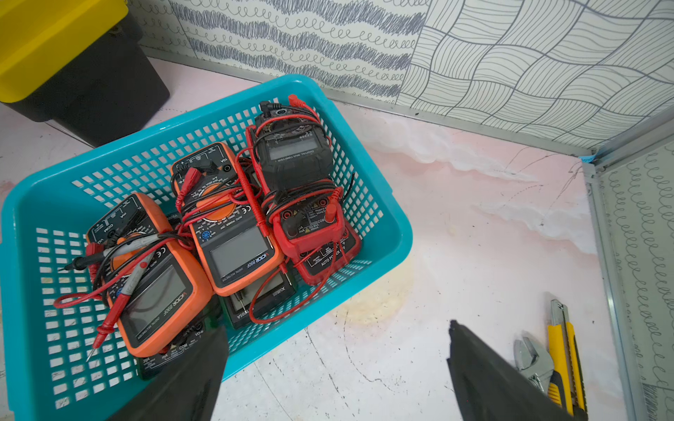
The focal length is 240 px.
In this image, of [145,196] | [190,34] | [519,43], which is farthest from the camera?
[190,34]

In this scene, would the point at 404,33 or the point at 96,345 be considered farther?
the point at 404,33

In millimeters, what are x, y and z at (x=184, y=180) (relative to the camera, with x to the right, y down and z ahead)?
(-180, -28, 283)

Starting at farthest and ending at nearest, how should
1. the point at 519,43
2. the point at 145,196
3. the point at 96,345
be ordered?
the point at 519,43, the point at 145,196, the point at 96,345

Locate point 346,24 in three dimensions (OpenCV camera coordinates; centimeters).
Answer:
(2.0, -25.7, 35.8)

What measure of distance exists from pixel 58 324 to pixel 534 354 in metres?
0.516

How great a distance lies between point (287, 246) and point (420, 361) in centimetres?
21.8

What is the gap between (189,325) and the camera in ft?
0.847

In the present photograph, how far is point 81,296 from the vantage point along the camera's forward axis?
0.226 metres

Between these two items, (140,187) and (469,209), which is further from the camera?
(469,209)

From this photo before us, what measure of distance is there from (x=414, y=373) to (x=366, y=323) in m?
0.076

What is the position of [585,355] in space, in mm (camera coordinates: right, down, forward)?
(323, 180, 303)

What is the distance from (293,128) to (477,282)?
1.025ft

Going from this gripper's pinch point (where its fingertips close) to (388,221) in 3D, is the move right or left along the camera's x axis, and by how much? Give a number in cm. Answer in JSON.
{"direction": "right", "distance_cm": 5.9}

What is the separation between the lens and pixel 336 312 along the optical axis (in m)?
0.309

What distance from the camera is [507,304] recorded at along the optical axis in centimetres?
32.2

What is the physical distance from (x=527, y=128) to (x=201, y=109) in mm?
544

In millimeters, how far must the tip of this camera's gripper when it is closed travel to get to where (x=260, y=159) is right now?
171

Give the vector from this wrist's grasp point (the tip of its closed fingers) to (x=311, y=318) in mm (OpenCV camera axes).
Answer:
(-20, 43, 114)

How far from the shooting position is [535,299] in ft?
1.068

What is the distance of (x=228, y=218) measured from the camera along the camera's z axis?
10.58 inches

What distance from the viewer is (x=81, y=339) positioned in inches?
9.04

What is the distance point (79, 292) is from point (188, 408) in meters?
0.246

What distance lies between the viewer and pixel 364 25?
1.158ft

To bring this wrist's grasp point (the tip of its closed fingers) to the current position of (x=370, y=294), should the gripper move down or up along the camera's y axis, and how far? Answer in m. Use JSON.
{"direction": "down", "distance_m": 0.061}

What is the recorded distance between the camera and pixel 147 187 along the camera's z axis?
30.7 cm

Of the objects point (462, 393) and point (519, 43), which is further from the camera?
point (519, 43)
